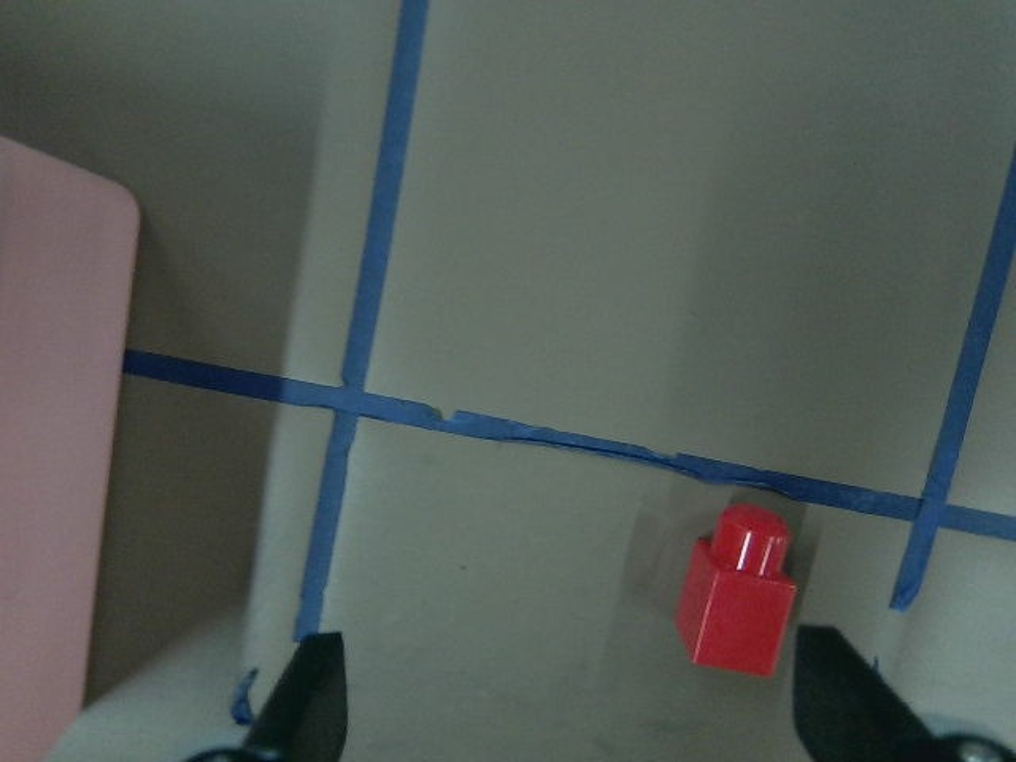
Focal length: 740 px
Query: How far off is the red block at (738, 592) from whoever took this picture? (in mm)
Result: 268 mm
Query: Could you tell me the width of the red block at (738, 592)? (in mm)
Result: 40 mm
